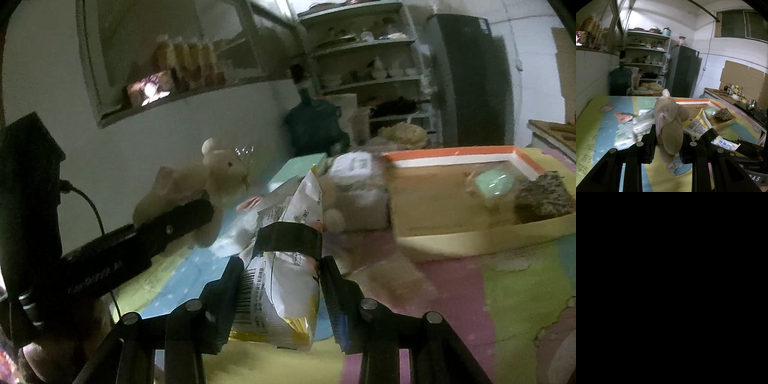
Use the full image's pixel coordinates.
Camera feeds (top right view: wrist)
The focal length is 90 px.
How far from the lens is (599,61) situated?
452 millimetres

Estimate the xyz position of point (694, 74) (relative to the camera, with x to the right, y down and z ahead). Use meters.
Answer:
(0.583, -0.566, 2.268)

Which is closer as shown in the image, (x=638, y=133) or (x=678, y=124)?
(x=678, y=124)

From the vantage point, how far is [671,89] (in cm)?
214.1

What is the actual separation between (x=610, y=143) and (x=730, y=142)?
0.276 meters

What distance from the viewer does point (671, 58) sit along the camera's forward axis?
2159 millimetres

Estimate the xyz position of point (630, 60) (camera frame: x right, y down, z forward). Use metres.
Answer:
(-0.875, -0.776, 1.694)

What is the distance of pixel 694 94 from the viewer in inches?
97.53

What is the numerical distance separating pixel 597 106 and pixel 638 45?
1781 mm

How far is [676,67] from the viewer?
6.477 feet

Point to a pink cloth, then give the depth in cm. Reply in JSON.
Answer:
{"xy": [623, 116], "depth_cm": 24.5}

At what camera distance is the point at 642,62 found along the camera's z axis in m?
1.875

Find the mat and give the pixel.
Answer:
[586, 132]

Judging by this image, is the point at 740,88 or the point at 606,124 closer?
the point at 606,124

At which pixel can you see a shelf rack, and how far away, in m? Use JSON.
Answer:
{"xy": [647, 59], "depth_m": 1.829}

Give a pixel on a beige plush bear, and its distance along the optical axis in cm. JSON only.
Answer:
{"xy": [670, 125], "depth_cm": 8.0}

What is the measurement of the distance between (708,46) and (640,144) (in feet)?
8.165

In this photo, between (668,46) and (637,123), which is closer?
(637,123)

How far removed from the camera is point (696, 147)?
0.068m

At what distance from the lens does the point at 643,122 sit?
8.03 inches

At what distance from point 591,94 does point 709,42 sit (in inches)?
97.68
